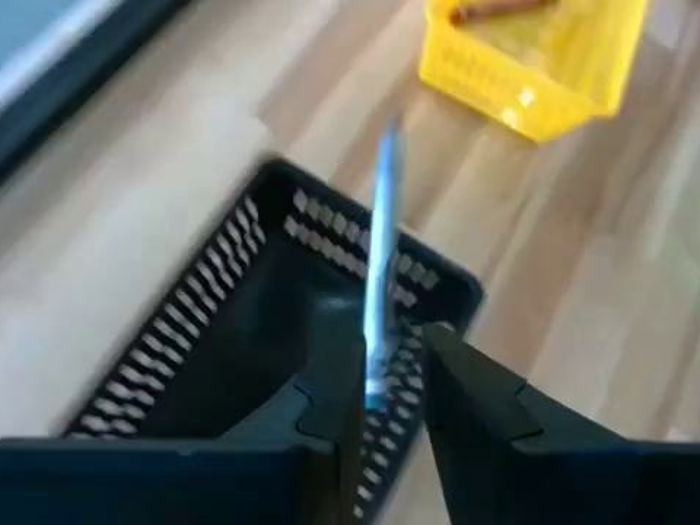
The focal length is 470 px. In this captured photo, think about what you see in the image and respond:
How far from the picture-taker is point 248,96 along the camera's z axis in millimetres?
269

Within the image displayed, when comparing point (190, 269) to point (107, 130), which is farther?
point (107, 130)

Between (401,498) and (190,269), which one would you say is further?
(401,498)

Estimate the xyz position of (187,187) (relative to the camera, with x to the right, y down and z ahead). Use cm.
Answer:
(-8.5, -3.9, 24.7)

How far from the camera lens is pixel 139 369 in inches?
7.19

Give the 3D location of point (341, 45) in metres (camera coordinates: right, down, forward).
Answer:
(-0.005, -0.133, 0.291)

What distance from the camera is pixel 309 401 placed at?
0.223 feet

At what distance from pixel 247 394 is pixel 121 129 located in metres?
0.15

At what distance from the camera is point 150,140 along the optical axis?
0.25 metres

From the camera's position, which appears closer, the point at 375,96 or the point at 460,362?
the point at 460,362

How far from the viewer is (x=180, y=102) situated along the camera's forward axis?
0.26 meters

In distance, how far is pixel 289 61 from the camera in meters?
0.28

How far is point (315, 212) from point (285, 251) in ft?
0.12

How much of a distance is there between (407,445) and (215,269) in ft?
0.35

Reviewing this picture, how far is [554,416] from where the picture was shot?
6.4 centimetres

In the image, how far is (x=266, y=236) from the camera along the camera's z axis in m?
0.24

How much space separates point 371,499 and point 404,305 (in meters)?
0.09
